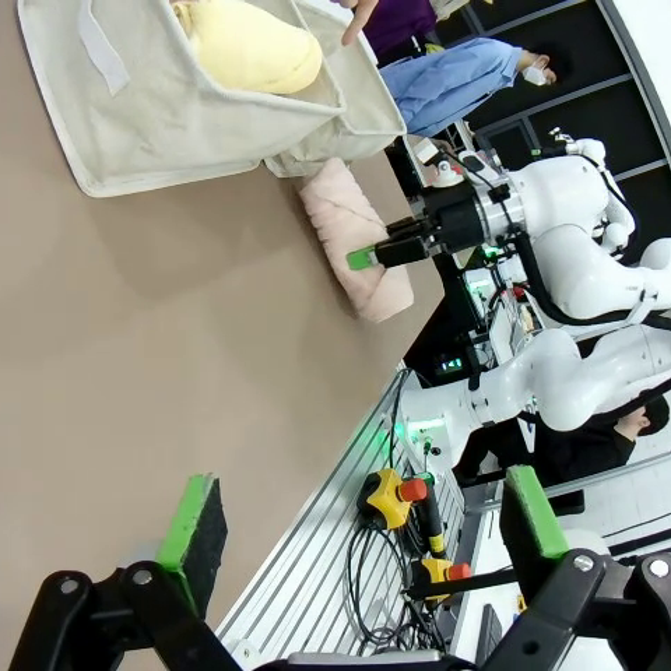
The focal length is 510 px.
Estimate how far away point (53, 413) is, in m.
0.268
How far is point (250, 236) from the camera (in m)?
0.522
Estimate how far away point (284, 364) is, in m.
0.506
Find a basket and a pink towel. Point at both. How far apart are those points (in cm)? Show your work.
Basket: pixel (148, 118), depth ≈ 30.3 cm
Pink towel: pixel (354, 238), depth ≈ 62.4 cm
Difference in the image plane ≈ 14.1 cm
Depth difference = 62.4 - 30.3 = 32.1 cm
Total distance = √(difference in the image plane² + depth difference²) = √(14.1² + 32.1²) = 35.1 cm
